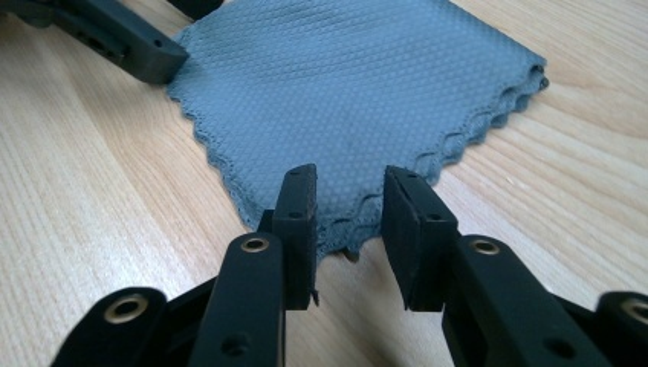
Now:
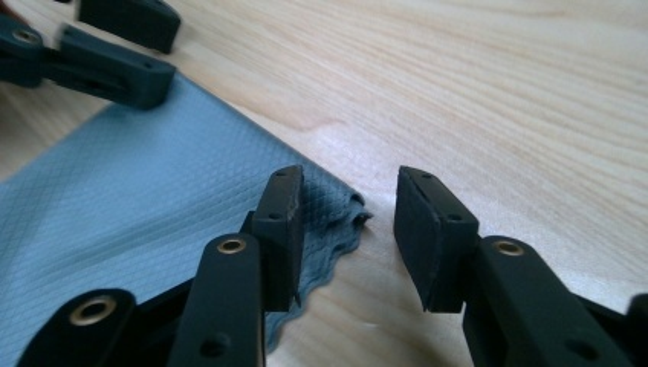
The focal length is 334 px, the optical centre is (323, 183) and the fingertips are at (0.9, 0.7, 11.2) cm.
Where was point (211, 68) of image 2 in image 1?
out of view
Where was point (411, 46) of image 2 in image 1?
out of view
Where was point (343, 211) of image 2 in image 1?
[520, 81]
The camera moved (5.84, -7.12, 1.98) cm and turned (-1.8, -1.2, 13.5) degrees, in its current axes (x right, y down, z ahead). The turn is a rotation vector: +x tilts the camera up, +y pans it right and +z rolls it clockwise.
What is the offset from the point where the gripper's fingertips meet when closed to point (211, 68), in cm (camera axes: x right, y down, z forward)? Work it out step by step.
In image 1: out of view, so can't triangulate
Depth ≈ 16.1 cm
Right of the camera = (x - centre x) * depth / focal length = (211 - 323) * 16.1 / 334 = -5.4 cm
Down from the camera = (y - centre y) * depth / focal length = (68 - 183) * 16.1 / 334 = -5.5 cm
Offset = (right, down, depth) - fingertips = (-5.4, -5.5, 16.1) - (0.9, 0.7, 11.2) = (-6.3, -6.2, 4.9) cm
Between the fingers? no
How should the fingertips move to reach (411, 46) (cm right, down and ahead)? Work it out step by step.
In image 1: out of view, so can't triangulate
Depth ≈ 14.7 cm
Right of the camera = (x - centre x) * depth / focal length = (411 - 323) * 14.7 / 334 = 3.9 cm
Down from the camera = (y - centre y) * depth / focal length = (46 - 183) * 14.7 / 334 = -6.0 cm
Offset = (right, down, depth) - fingertips = (3.9, -6.0, 14.7) - (0.9, 0.7, 11.2) = (3.0, -6.7, 3.5) cm
Between the fingers? no
